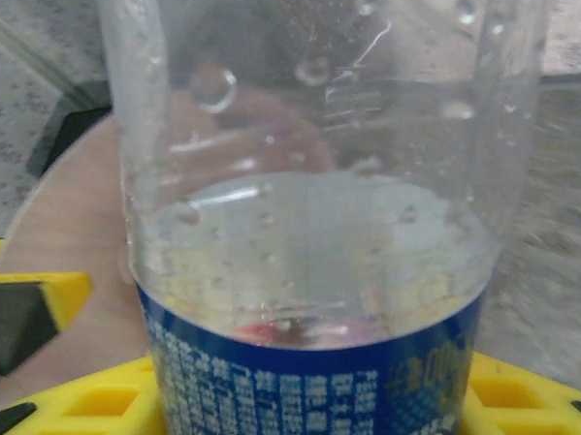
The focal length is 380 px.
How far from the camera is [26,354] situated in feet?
0.749

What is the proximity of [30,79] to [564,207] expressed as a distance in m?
0.916

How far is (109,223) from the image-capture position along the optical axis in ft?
1.173

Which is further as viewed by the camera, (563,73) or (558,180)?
(563,73)

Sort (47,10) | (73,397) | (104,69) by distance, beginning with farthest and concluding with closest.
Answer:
(104,69) → (47,10) → (73,397)

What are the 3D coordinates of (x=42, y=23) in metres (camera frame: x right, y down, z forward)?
(-0.429, -0.335, 0.656)

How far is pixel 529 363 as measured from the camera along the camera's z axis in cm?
38.9

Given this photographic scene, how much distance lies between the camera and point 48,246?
322 mm

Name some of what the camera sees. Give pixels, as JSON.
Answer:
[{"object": "clear blue-labelled bottle", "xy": [315, 199]}]

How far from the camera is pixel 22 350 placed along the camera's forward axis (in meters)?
0.227

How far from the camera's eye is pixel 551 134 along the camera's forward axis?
18.86 inches

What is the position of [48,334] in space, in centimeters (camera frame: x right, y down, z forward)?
(-15.0, 7.3, 23.4)

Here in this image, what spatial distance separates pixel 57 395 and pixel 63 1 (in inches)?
28.39

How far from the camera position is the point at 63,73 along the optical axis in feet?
2.508

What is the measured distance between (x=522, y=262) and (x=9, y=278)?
482 millimetres

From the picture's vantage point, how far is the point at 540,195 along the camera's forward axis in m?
0.453

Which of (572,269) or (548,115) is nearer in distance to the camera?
(572,269)

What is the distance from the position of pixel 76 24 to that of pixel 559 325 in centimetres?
82.0
